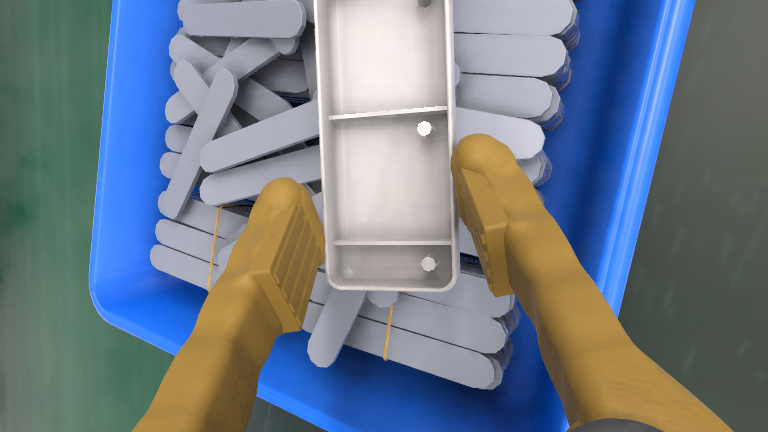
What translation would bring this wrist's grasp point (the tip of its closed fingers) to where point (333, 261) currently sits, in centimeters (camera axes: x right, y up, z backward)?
(-1.7, -1.9, -0.7)

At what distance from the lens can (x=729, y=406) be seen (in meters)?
0.185

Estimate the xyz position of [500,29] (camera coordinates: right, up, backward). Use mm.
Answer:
(47, 75, -180)

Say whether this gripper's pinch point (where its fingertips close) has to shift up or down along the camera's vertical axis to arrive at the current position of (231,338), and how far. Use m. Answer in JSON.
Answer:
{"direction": "down", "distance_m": 0.030}

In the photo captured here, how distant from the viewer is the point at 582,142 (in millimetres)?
201

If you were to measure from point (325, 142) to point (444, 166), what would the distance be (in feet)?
0.124

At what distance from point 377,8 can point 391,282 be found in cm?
8.7

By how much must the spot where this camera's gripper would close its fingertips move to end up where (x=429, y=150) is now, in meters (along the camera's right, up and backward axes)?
(0.014, 0.016, -0.003)

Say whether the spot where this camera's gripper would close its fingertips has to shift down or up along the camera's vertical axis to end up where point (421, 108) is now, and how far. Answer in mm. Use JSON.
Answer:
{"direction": "up", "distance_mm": 28}

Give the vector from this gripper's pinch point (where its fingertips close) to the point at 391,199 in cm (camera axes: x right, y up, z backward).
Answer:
(0.2, 0.1, -0.7)

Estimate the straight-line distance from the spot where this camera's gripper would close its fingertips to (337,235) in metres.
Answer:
0.022

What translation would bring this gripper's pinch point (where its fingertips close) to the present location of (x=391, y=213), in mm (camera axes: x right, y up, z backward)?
(2, -4, -8)

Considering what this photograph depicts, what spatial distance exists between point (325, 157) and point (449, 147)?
3.9 cm

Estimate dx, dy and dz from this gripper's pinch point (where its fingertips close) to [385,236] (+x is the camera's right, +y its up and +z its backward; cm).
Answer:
(0.0, -1.1, -0.9)

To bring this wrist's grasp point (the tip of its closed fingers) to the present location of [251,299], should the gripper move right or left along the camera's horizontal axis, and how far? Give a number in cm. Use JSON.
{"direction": "left", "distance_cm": 3.1}

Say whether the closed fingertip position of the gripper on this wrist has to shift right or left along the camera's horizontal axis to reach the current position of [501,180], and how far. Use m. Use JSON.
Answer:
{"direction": "right", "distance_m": 0.028}

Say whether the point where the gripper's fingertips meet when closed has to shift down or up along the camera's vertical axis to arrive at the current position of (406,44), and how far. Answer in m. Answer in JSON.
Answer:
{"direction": "up", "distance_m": 0.049}

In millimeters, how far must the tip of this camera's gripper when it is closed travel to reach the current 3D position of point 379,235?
14

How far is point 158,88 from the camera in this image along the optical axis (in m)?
0.284

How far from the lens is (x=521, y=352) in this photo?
218 millimetres
